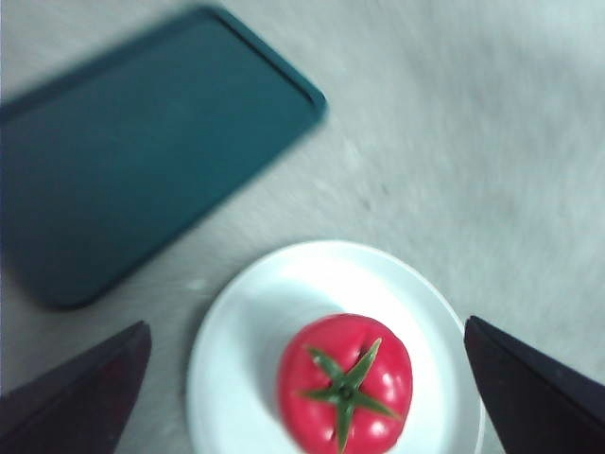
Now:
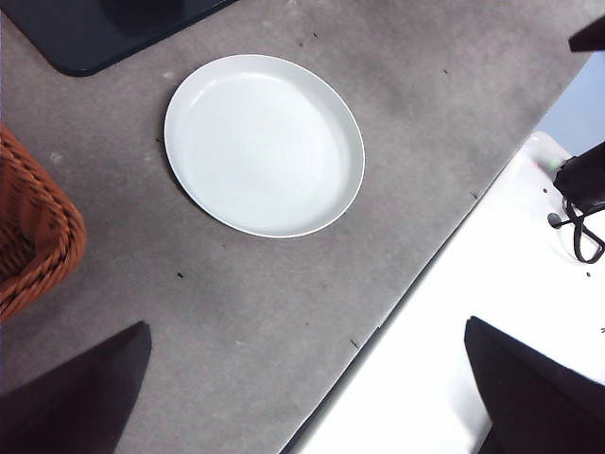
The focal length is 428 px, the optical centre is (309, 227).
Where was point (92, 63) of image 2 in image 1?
[92, 290]
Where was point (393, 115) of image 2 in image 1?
[504, 292]
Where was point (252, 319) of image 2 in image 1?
out of view
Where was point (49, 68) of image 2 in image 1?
[34, 304]
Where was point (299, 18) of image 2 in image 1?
[362, 170]
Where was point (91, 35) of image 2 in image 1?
[92, 247]
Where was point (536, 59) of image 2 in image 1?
out of view
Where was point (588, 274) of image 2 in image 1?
out of view
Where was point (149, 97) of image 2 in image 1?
[170, 326]
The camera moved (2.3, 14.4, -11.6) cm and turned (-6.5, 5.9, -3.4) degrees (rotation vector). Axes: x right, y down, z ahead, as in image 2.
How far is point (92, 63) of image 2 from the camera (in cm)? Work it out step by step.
Same point in image 1: (92, 290)
Lens distortion: small
Corrected for the turn = (92, 290) rotated by (6.5, -5.9, 3.4) degrees = (33, 228)
Disparity in y = 228 - 63 = 165 px
Pixels from centre = 228 - 227 = 1 px
Depth = (focal length * move down - pixels from centre * move ahead) / disparity = (428 * 14.4 - 1 * (-11.6)) / 165 = (6163.2 - (-11.6)) / 165 = 6174.8 / 165 = 37.4 cm
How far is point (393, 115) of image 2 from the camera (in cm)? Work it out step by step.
Same point in image 1: (504, 292)
Lens distortion: small
Corrected for the turn = (504, 292) rotated by (6.5, -5.9, 3.4) degrees = (449, 251)
Disparity in y = 251 - 115 = 136 px
Pixels from centre = 251 - 227 = 24 px
Depth = (focal length * move down - pixels from centre * move ahead) / disparity = (428 * 14.4 - 24 * (-11.6)) / 136 = (6163.2 - (-278.4)) / 136 = 6441.6 / 136 = 47.4 cm
